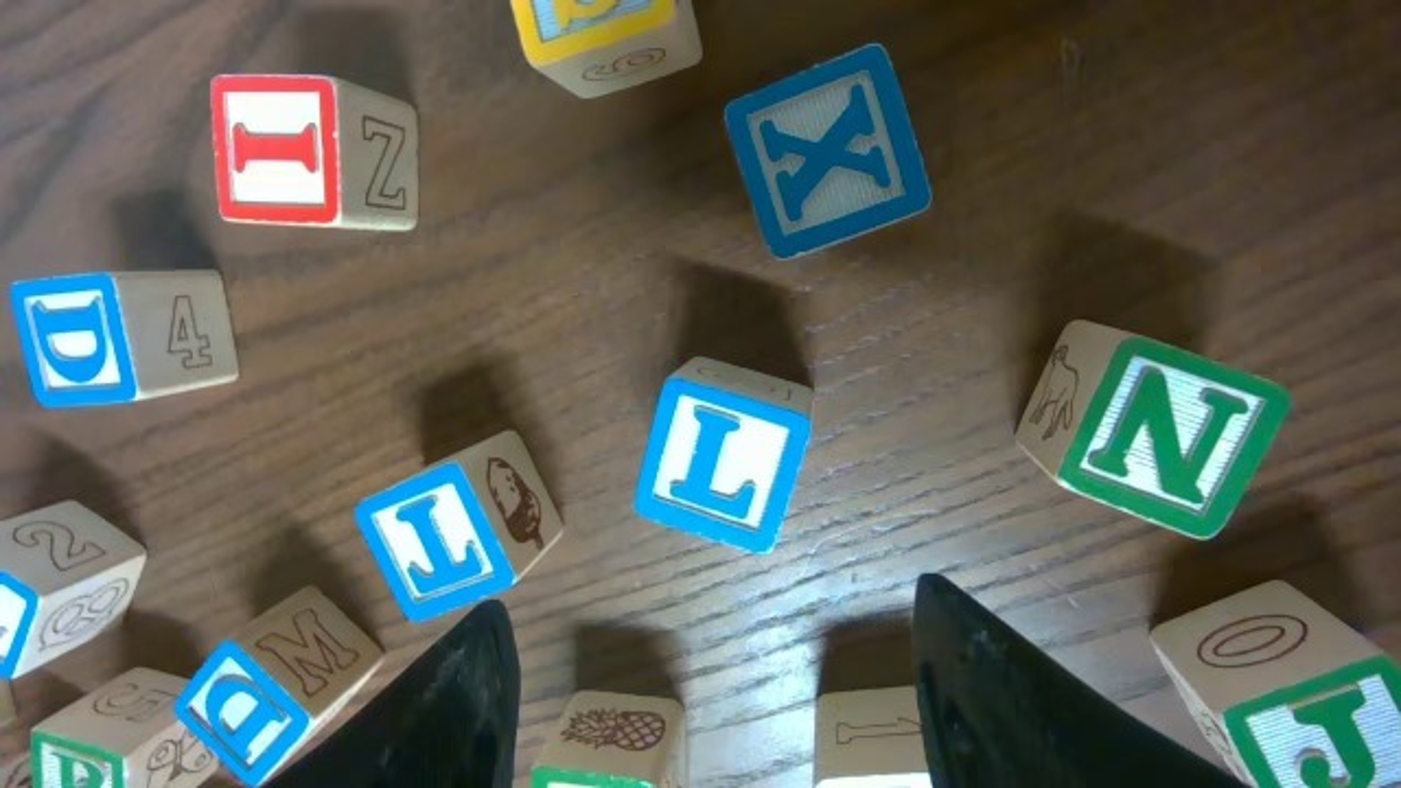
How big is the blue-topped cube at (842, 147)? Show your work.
Physical span ≈ 3.0 cm
Opposite edges: (744, 181), (910, 124)
Span in pixels = √((910 − 744)² + (181 − 124)²) = 176 px
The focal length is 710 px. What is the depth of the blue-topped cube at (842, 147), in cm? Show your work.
Distance = focal length × physical span / span in pixels = 710 × 3.0 / 176 = 12.1 cm
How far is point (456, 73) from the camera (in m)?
0.167
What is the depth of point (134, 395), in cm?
16.3
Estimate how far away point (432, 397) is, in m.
0.183
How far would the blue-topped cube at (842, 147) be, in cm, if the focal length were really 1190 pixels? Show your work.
Distance = focal length × physical span / span in pixels = 1190 × 3.0 / 176 = 20.3 cm
